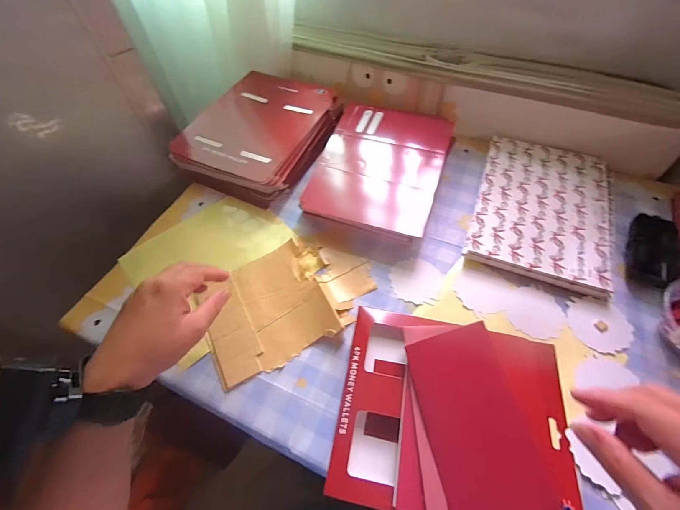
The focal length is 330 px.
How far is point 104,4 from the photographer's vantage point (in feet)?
1.448

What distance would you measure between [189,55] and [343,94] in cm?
36.3

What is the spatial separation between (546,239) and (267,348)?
402 mm

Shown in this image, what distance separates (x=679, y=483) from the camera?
18.4 centimetres

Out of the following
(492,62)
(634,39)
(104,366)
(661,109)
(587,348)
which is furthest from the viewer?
(634,39)

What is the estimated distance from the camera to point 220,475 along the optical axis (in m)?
1.043

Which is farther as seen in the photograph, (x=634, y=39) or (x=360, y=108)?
(x=634, y=39)

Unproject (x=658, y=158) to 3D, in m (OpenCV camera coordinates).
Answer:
(0.528, -0.160, 0.537)

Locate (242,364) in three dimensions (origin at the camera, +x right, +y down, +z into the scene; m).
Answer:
(-0.115, 0.130, 0.385)

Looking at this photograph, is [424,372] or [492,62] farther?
[492,62]

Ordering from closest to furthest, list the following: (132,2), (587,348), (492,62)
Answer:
1. (587,348)
2. (492,62)
3. (132,2)

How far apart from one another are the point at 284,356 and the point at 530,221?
38.7 cm

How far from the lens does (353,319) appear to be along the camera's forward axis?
1.347ft

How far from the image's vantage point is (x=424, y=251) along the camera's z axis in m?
0.465

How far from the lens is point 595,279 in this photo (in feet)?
1.351

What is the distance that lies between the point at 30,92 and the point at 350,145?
91.6 centimetres

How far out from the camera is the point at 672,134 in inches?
20.19

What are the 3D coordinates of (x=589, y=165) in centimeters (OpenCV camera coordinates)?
(40.2, -14.4, 52.3)

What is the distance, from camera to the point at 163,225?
20.14 inches

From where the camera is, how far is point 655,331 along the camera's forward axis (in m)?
0.390

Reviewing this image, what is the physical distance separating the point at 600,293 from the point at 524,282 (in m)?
0.087

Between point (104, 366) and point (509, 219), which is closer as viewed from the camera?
point (104, 366)

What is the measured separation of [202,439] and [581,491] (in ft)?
3.528
